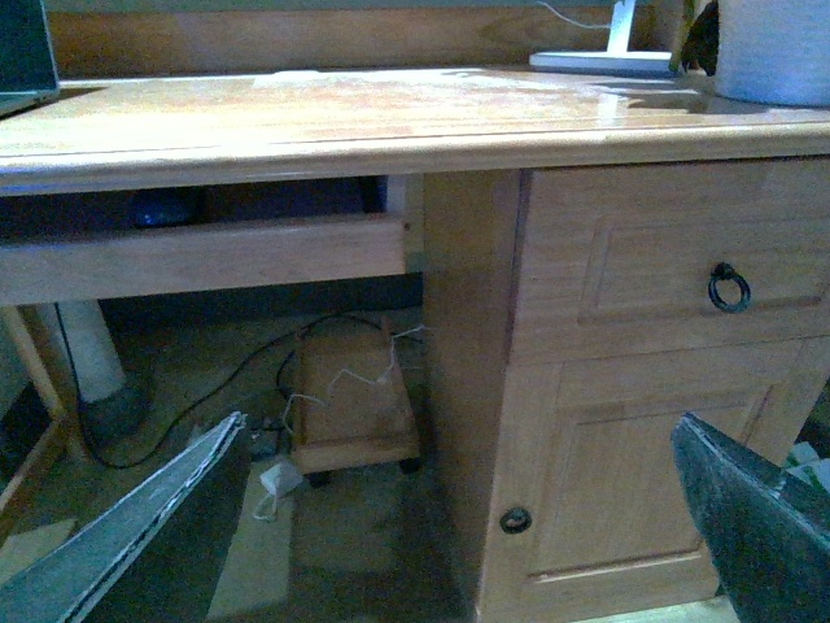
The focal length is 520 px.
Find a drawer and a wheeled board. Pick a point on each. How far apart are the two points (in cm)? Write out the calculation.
Drawer: pixel (675, 240), depth ≈ 45.1 cm
Wheeled board: pixel (352, 401), depth ≈ 110.7 cm
Offset in the image plane ≈ 43.9 cm
Depth offset = 110.7 − 45.1 = 65.6 cm
Total distance = √(offset in the image plane² + depth offset²) = √(43.9² + 65.6²) = 78.9 cm
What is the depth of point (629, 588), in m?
0.750
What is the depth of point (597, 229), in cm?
43.2
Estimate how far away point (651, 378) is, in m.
0.541
